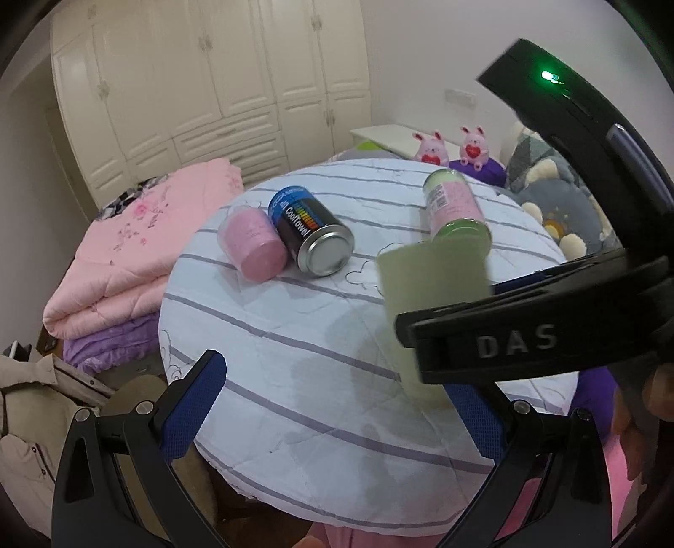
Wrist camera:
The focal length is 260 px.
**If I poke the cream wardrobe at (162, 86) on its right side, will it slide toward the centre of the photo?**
no

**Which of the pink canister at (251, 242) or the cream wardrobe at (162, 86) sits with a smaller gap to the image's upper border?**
the cream wardrobe

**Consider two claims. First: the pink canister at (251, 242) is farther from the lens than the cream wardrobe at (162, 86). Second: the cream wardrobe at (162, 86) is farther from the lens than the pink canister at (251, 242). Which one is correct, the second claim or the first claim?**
the second claim

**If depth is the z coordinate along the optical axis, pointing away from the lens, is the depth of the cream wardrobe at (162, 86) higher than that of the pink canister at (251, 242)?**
yes

